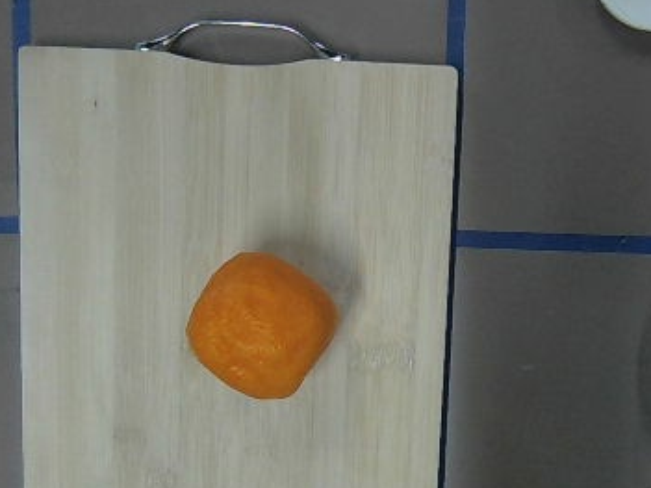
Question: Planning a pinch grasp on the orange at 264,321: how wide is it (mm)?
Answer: Approximately 67 millimeters

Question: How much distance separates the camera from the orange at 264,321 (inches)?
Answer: Approximately 16.9 inches

